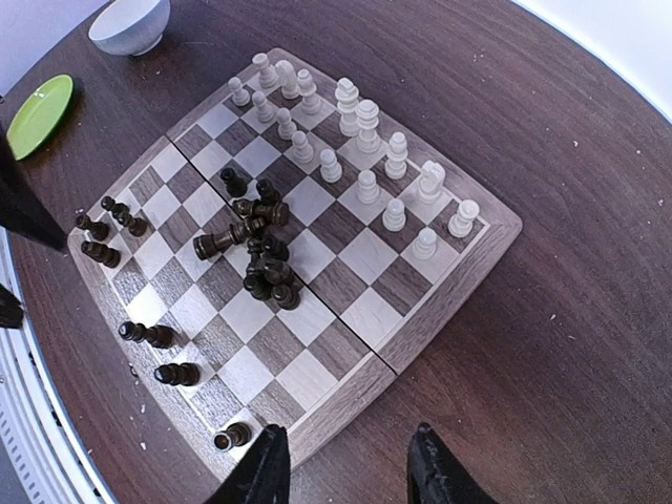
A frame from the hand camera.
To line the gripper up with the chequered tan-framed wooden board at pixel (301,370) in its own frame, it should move 2.8 cm to the left and 7.4 cm down.
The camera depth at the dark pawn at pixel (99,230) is 26.0 cm.
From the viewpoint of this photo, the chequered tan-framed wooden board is 22.2 cm away.
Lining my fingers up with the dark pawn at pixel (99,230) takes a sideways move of 21.3 cm to the left.
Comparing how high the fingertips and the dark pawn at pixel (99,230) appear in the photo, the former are lower.
